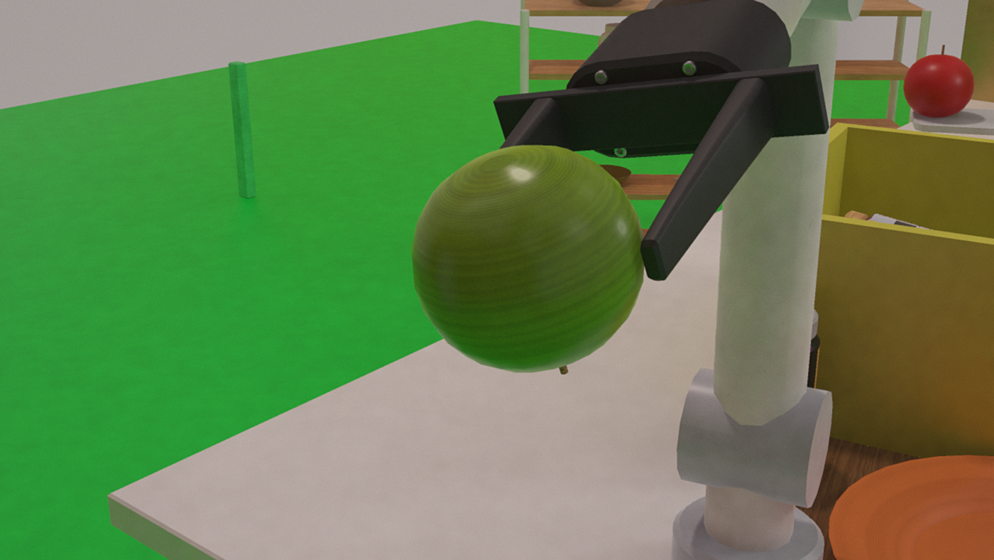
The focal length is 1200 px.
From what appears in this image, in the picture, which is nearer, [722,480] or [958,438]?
[722,480]

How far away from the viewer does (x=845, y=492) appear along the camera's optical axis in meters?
0.803

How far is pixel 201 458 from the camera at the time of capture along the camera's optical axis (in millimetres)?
890

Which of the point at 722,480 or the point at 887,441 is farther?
the point at 887,441

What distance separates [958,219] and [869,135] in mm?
110

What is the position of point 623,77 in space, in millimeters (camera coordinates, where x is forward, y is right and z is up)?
(433, 45, 73)

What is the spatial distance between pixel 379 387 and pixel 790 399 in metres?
0.419

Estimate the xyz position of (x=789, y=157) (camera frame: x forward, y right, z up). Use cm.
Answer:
(61.6, 15.0, 6.3)

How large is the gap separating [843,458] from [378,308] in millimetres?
2082

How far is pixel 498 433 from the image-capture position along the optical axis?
36.41 inches

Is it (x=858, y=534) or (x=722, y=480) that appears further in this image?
(x=858, y=534)

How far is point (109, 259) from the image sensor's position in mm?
3221

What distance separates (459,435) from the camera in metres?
0.922

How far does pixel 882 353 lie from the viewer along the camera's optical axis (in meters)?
0.871

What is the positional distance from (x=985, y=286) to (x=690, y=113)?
1.585ft

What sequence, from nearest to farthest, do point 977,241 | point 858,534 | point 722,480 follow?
point 722,480 < point 858,534 < point 977,241

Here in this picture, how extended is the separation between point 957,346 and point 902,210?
302 mm

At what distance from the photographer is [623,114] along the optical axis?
43.4 cm

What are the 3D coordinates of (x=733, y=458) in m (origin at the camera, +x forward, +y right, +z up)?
(0.683, 0.134, -0.101)

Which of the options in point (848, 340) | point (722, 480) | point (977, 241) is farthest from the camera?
point (848, 340)

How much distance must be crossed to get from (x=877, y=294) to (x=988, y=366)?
0.089 meters

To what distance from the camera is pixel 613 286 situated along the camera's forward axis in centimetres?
32.9

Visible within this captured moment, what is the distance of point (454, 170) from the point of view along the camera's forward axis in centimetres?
402.3
